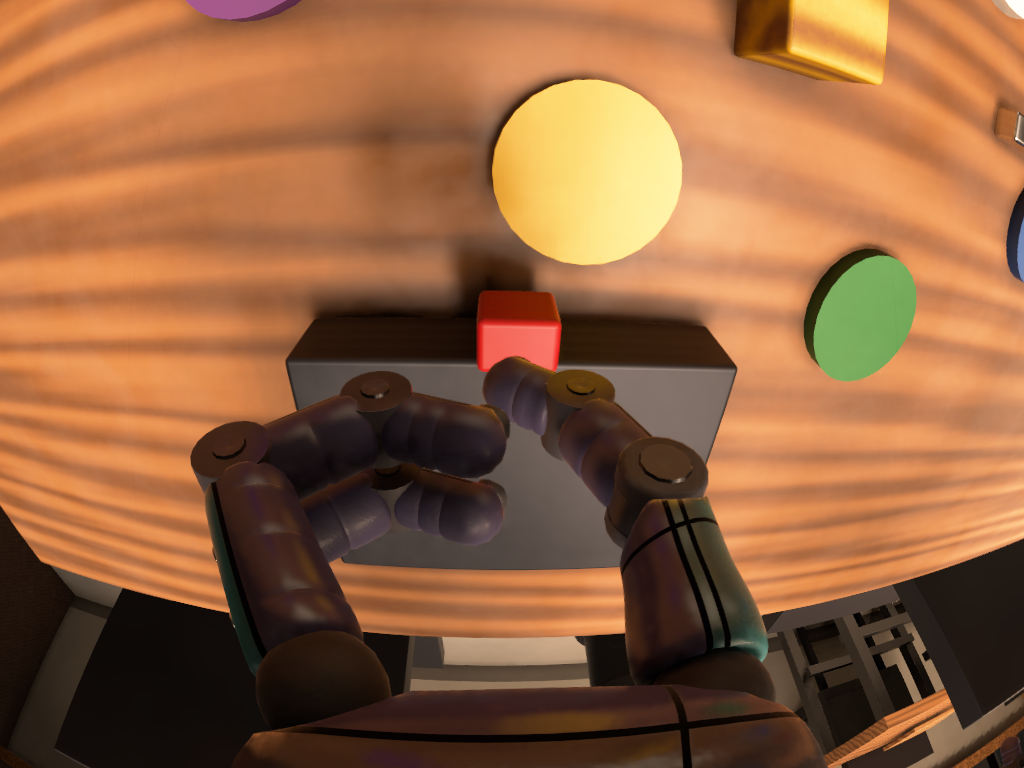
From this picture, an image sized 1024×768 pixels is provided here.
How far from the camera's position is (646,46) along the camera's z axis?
11.6 cm

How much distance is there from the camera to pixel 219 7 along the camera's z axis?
0.310ft

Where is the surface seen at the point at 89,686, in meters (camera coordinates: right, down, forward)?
(-0.547, 0.392, 0.376)

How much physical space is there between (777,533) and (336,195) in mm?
266

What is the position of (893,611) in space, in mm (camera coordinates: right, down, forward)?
(1760, 1050, 1604)

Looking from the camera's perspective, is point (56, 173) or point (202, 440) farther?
point (56, 173)

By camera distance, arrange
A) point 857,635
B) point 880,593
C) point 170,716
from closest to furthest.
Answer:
point 170,716
point 880,593
point 857,635

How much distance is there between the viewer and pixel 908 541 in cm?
26.1

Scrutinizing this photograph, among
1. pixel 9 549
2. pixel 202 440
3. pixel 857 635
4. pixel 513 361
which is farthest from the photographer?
pixel 9 549

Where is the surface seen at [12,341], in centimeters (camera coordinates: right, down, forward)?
(-25.5, -2.2, 15.6)

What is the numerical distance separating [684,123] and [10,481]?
44.2 centimetres

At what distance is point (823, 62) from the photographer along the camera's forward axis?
0.088m

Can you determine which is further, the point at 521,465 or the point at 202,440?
the point at 521,465

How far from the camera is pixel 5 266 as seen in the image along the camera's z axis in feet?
0.443

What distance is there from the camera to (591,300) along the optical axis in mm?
161

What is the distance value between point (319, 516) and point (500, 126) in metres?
0.116

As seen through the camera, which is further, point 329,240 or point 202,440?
point 329,240

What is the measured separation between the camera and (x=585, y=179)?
131 millimetres

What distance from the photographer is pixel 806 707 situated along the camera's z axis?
4.392 feet

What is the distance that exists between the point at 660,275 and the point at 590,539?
0.102 metres

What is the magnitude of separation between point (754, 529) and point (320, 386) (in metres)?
0.223

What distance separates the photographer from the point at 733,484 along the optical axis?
21.2cm
